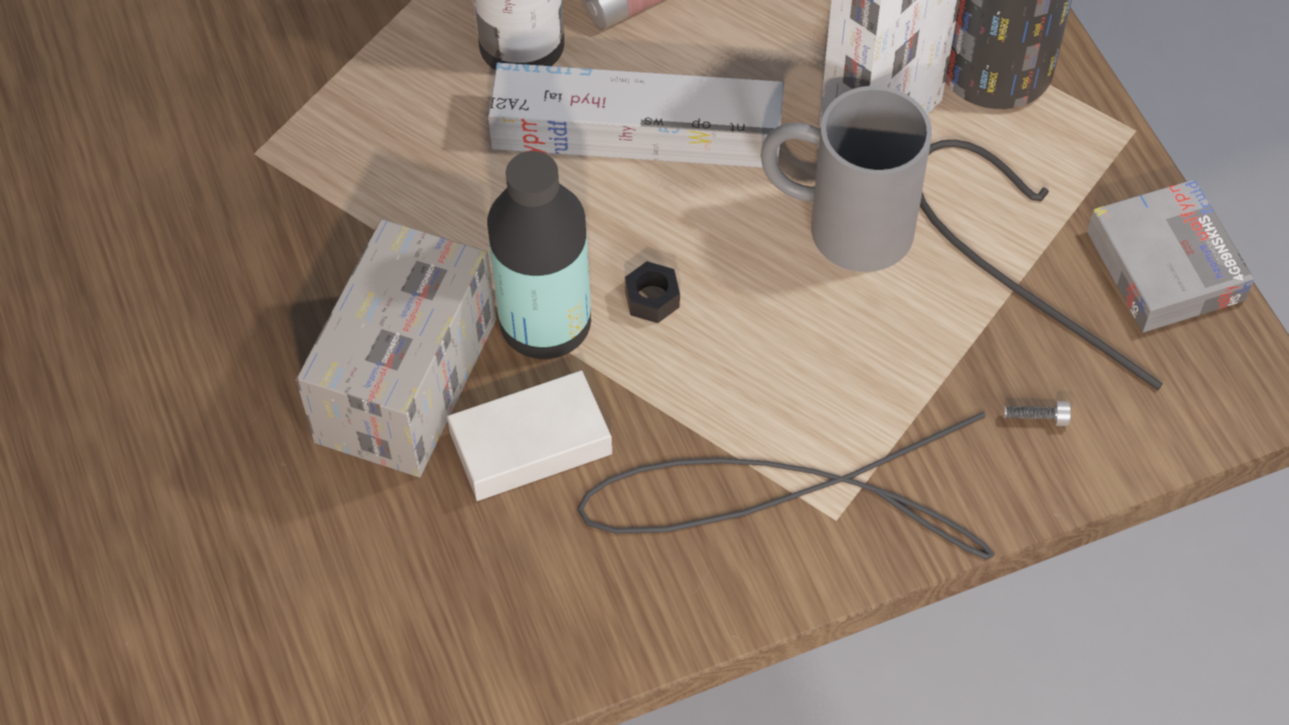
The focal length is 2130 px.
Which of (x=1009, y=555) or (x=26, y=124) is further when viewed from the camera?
(x=26, y=124)

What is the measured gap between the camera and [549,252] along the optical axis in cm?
123.3

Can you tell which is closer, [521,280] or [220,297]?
[521,280]

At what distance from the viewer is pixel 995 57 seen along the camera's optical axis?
1.375 m

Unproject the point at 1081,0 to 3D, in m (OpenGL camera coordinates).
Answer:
(0.539, 0.447, -2.629)

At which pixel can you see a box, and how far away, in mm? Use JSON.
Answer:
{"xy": [1169, 255], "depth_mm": 1332}

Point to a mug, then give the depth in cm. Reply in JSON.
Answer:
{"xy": [852, 196], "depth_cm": 129.4}

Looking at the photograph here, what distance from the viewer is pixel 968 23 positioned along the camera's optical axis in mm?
1365

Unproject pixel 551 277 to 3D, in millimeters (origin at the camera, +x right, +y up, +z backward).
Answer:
(-54, 50, -1251)

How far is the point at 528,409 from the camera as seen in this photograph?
4.208ft

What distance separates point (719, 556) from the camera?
4.121 feet

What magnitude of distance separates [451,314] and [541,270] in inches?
2.37

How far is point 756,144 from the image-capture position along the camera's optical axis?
1.382m

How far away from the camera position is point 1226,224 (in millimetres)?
2452

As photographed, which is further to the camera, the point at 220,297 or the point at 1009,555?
the point at 220,297

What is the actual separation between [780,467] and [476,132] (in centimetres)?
32.1

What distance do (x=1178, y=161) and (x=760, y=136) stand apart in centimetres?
125.6

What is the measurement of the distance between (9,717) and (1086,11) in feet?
5.877

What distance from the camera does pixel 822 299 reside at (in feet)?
4.425
